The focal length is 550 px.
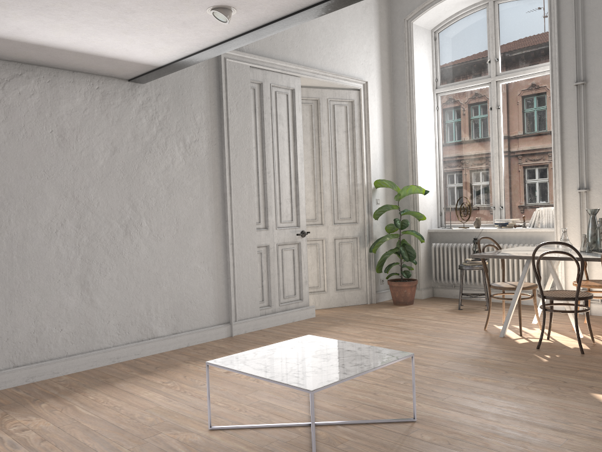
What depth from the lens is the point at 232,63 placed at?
226 inches

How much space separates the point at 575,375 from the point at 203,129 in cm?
387

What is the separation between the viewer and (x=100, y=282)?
4.71 meters

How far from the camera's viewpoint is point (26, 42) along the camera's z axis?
380cm

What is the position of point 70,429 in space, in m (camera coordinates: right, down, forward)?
(-1.37, 1.20, 3.29)

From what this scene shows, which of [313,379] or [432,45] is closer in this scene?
[313,379]

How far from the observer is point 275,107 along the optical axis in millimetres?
6201

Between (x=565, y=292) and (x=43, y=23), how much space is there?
14.8ft

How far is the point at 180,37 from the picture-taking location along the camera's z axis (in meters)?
3.80

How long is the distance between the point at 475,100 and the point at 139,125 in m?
4.55

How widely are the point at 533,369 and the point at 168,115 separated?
12.5 ft

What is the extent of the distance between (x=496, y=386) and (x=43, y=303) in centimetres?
345

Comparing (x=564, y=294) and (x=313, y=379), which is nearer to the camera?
(x=313, y=379)

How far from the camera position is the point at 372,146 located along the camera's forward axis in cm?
737

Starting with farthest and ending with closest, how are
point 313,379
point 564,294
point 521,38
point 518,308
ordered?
point 521,38 > point 518,308 > point 564,294 > point 313,379

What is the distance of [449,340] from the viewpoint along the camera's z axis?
5104mm

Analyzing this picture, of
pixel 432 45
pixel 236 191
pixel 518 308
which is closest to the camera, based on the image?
pixel 518 308

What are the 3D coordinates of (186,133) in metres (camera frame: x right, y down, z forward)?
(-1.10, -0.89, 5.32)

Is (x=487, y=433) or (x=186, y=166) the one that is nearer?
(x=487, y=433)

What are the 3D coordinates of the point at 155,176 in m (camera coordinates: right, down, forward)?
(-1.33, -0.46, 5.08)

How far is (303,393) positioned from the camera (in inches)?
148

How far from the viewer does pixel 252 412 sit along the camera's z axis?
135 inches

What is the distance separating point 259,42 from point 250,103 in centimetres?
70
